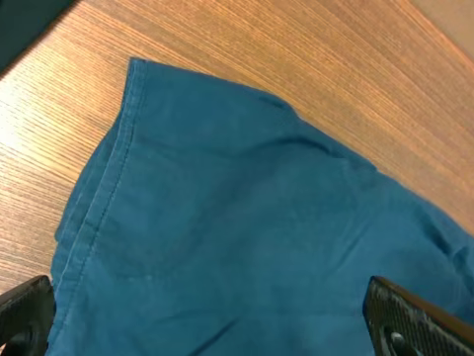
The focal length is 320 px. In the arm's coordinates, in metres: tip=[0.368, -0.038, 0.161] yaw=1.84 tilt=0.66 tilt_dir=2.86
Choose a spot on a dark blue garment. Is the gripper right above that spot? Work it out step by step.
Dark blue garment: at (234, 225)
Where the gripper would land: (129, 238)
Error right in the picture ≈ 0.093 m
Error up in the picture ≈ 0.010 m
Picture right, in the arm's axes = (cos(yaw), sin(yaw)) = (cos(1.84), sin(1.84)) = (-0.266, 0.964)
Picture up, in the arm's axes = (-sin(yaw), cos(yaw)) = (-0.964, -0.266)
Move = error right × picture right + error up × picture up = 0.093 × (-0.266, 0.964) + 0.010 × (-0.964, -0.266) = (-0.034, 0.087) m
Goal = tip + move = (0.368, -0.038) + (-0.034, 0.087) = (0.334, 0.049) m
Distance to move = √((-0.034)² + 0.087²) = 0.093 m
Lined up (within 0.02 m)? 0.093 ≥ 0.02, so no
